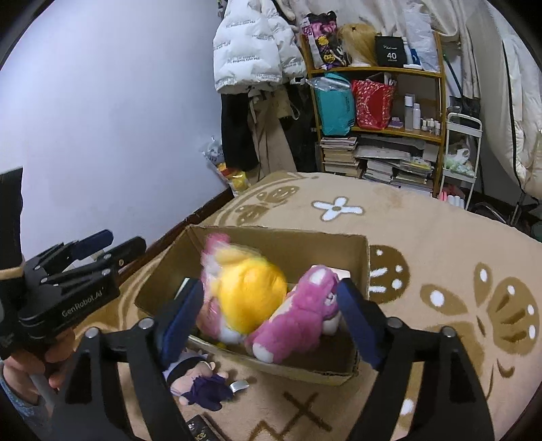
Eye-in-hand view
**Which is closest to the camera between pixel x=289, y=53 and the yellow plush seen at x=250, y=297? Tell me briefly.**
Should be the yellow plush seen at x=250, y=297.

**Which is closest to the camera between pixel x=271, y=398 and pixel x=127, y=167? Tell me briefly.**
Should be pixel x=271, y=398.

**Which is closest to the camera between pixel x=172, y=277 and pixel x=206, y=120? Tell me briefly.**
Should be pixel x=172, y=277.

**Which is closest to the camera between pixel x=258, y=128 and pixel x=318, y=222? Tell me briefly.**
Should be pixel x=318, y=222.

